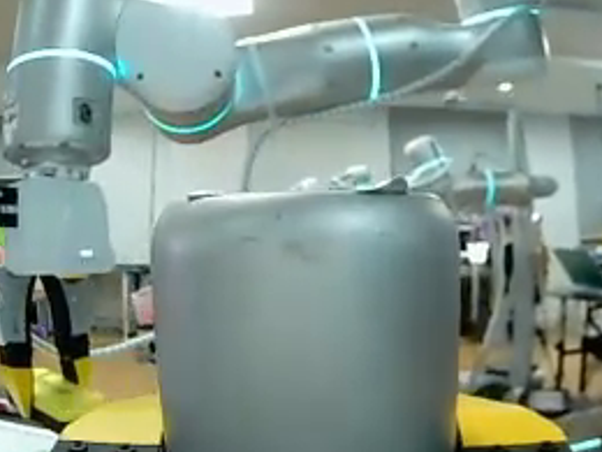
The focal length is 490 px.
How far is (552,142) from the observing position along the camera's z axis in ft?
17.26

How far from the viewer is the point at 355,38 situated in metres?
0.47

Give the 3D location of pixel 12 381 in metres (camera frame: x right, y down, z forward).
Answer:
(-0.239, 0.132, 0.343)

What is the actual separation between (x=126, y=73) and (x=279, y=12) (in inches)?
126.96

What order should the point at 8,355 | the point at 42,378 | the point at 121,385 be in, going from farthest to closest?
the point at 121,385 → the point at 42,378 → the point at 8,355

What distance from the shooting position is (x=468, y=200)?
5.614 ft

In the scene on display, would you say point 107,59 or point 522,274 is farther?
point 522,274

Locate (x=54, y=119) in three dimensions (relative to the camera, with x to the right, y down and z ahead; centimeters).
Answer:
(-18.8, -7.8, 33.3)

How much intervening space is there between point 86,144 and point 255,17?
10.900ft

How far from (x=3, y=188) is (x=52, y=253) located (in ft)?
0.21

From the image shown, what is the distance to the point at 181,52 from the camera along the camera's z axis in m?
0.38

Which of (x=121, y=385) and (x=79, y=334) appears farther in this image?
(x=121, y=385)

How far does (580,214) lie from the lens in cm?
516.0

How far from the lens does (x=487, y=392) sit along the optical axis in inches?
77.00

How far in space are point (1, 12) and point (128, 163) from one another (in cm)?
233.6

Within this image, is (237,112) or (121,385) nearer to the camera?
(237,112)

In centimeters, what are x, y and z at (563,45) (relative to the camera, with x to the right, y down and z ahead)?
(225.1, -152.1, 356.0)

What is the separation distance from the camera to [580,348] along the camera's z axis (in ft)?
7.14

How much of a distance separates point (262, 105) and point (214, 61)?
4.20 inches

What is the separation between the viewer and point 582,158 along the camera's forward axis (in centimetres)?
516.8

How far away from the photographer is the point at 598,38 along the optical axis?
3334 mm

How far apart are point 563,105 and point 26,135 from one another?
227.19 inches

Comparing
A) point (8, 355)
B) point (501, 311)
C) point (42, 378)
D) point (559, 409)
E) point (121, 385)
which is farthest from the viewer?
point (121, 385)
